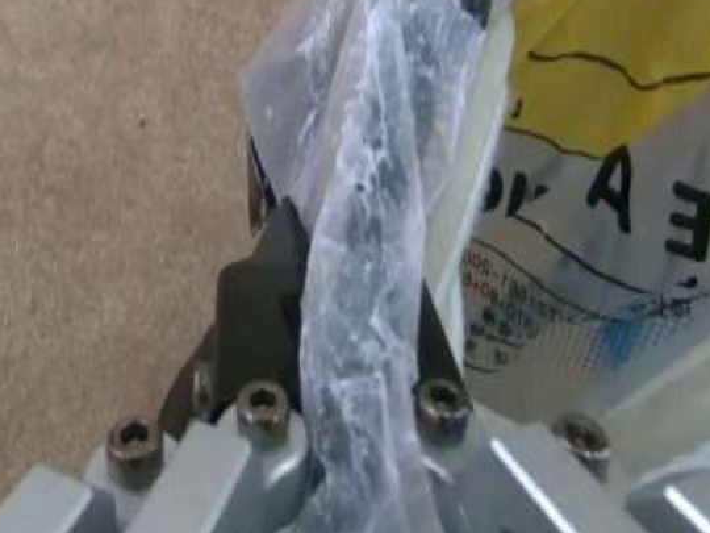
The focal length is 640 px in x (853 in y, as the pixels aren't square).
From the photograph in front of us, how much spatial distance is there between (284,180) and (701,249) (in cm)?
15.2

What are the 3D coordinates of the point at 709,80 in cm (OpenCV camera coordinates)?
(9.9, -4.0, 20.0)

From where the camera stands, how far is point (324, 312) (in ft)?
0.366

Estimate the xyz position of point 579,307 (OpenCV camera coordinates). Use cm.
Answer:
(8.1, 1.1, 25.4)

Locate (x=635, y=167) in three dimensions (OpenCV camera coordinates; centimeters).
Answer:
(8.7, -2.4, 22.0)

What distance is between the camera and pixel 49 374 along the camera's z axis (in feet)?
1.199

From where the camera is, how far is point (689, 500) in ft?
0.307

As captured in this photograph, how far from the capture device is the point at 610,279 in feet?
0.804

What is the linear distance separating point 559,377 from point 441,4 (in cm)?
17.6

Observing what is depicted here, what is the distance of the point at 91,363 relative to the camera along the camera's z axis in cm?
37.8

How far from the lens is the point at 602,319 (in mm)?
254

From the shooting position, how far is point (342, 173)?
0.391 ft

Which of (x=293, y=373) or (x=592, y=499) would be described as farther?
(x=293, y=373)

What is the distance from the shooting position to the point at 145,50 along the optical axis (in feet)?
1.614

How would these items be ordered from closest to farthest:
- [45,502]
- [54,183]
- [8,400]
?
[45,502], [8,400], [54,183]

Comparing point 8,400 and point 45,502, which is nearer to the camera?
point 45,502

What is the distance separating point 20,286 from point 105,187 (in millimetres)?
81

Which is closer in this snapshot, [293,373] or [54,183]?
[293,373]

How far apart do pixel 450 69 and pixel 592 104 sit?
100 mm

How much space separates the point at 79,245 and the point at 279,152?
0.973ft

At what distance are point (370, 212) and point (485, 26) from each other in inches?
1.40

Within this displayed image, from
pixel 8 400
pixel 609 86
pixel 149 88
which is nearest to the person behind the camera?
pixel 609 86

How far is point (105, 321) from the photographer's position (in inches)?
15.46
